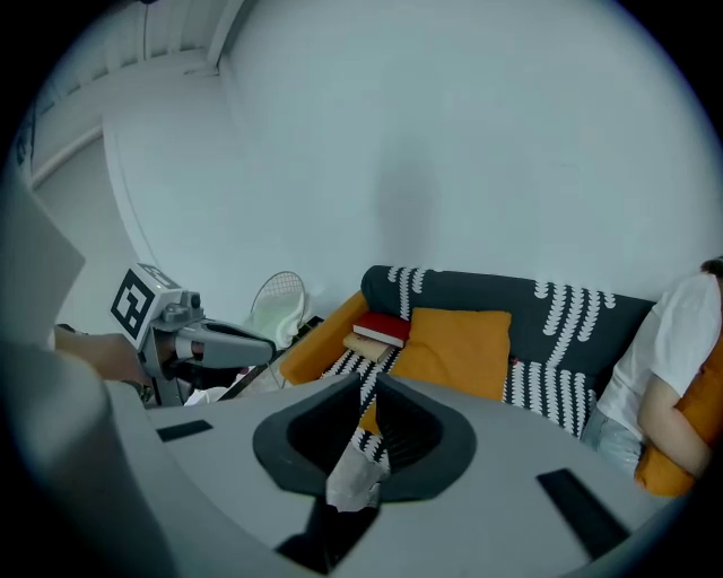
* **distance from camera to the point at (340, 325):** 0.815 meters
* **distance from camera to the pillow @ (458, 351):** 0.466 meters
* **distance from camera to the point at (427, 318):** 0.622 meters
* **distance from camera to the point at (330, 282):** 1.200 meters
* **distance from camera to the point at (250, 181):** 1.157 meters
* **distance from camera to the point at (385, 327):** 0.768 meters
